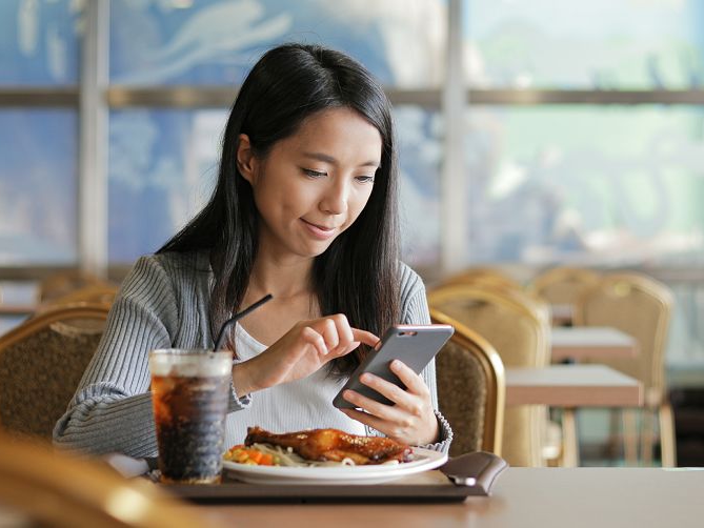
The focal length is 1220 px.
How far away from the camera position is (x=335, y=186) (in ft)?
5.45

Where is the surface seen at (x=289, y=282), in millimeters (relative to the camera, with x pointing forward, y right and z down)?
(1868, -95, 28)

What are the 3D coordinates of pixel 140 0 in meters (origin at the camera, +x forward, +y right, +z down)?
(6.80, -1.17, -1.46)

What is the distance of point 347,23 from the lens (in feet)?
22.0

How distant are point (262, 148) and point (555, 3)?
17.3ft

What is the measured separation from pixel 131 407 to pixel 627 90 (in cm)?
563

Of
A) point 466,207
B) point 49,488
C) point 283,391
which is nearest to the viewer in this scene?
point 49,488

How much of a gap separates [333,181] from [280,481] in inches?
22.7

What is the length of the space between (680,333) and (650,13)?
5.79 ft

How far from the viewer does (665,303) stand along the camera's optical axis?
528 cm

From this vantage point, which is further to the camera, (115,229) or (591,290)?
(115,229)

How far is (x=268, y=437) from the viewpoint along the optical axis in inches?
51.8

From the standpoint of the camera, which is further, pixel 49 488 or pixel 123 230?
pixel 123 230

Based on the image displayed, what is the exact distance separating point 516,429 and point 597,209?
379 centimetres

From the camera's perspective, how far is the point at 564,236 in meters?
6.76

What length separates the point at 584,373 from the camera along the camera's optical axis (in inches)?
116

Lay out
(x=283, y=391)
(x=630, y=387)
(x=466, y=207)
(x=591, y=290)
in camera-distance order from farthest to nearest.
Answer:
1. (x=466, y=207)
2. (x=591, y=290)
3. (x=630, y=387)
4. (x=283, y=391)

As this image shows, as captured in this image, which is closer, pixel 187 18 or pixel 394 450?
pixel 394 450

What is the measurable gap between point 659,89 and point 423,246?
154 cm

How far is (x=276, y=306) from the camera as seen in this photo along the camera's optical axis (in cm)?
183

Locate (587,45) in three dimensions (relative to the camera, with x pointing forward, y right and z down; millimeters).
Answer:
(6726, 1300, -1205)

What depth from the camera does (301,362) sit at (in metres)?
1.40

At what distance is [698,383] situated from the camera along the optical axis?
6539 millimetres
